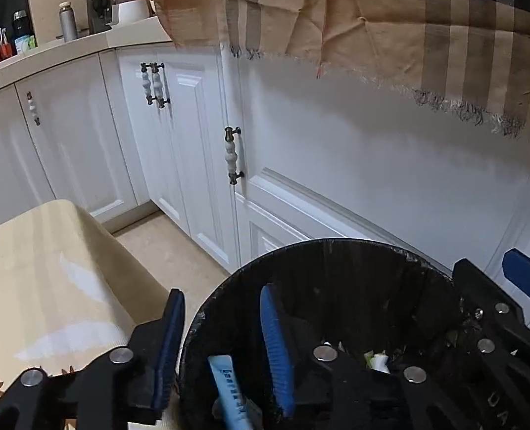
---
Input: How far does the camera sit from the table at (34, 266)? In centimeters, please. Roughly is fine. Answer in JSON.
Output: {"estimate_cm": 19}
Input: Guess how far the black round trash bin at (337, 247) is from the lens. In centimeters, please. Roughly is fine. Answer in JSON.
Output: {"estimate_cm": 32}
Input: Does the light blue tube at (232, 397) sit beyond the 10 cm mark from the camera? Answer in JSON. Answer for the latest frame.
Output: {"estimate": true}
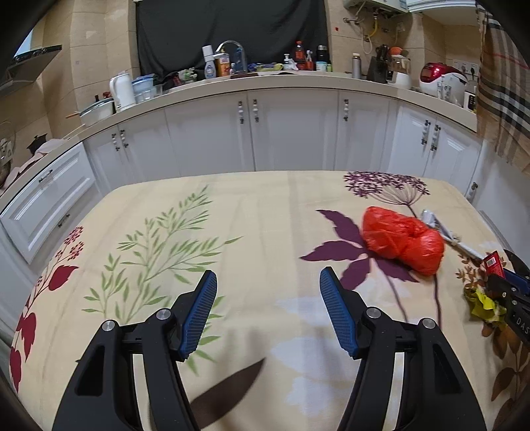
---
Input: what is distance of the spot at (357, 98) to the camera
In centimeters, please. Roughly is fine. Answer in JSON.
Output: {"estimate_cm": 80}
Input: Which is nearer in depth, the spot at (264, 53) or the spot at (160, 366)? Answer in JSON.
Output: {"estimate": "spot at (160, 366)"}
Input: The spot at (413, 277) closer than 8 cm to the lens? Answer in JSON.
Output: {"estimate": false}
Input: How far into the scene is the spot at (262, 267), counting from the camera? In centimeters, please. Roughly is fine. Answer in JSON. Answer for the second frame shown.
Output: {"estimate_cm": 19}
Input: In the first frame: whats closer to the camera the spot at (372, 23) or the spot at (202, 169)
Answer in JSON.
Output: {"estimate": "spot at (372, 23)"}
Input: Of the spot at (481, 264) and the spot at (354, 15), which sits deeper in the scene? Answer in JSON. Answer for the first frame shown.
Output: {"estimate": "spot at (481, 264)"}
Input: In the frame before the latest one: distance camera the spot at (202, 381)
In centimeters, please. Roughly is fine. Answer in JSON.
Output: {"estimate_cm": 23}
